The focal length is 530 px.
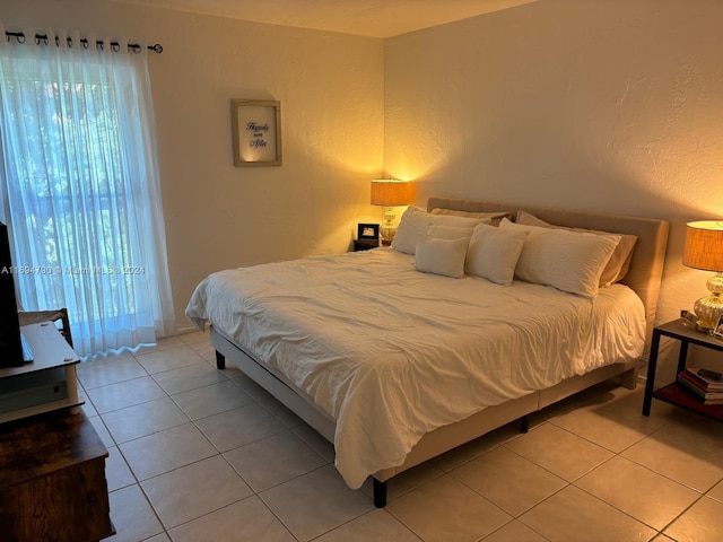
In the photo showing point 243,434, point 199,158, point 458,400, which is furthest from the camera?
point 199,158

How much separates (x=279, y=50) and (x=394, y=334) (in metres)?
3.04

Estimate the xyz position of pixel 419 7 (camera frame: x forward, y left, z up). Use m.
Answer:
(3.81, -0.42, 1.90)

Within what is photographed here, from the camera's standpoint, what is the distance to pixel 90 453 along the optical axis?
1.74 meters

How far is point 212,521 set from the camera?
2.17m

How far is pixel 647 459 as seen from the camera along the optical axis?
8.49 feet

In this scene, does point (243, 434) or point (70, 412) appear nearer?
point (70, 412)

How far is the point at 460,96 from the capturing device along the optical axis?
168 inches

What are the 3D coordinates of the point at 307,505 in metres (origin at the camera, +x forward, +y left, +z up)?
(2.26, 0.23, -1.01)

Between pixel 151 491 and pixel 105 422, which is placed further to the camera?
pixel 105 422

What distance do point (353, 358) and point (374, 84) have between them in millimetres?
3520

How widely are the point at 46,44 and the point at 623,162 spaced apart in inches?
148

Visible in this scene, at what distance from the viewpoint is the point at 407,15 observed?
403 centimetres

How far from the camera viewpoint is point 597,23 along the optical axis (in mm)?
3305

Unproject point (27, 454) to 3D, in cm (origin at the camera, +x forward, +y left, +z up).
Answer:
(172, 109, -60)

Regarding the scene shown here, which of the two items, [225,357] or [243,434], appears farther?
[225,357]

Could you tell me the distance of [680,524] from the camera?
7.00ft

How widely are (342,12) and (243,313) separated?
246 centimetres

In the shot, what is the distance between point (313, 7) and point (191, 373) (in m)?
2.72

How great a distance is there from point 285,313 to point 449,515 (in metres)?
1.22

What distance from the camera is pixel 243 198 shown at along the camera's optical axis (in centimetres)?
443

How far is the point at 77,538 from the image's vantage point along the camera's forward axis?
5.78 ft

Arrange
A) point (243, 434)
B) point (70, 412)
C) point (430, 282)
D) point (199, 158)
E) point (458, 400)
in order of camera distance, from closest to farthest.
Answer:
1. point (70, 412)
2. point (458, 400)
3. point (243, 434)
4. point (430, 282)
5. point (199, 158)
